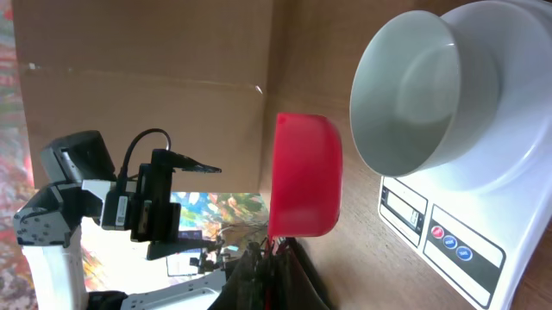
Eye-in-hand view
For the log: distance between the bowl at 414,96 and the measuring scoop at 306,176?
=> 197 millimetres.
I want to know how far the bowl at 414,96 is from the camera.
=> 245 millimetres.
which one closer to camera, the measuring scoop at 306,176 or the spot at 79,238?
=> The measuring scoop at 306,176.
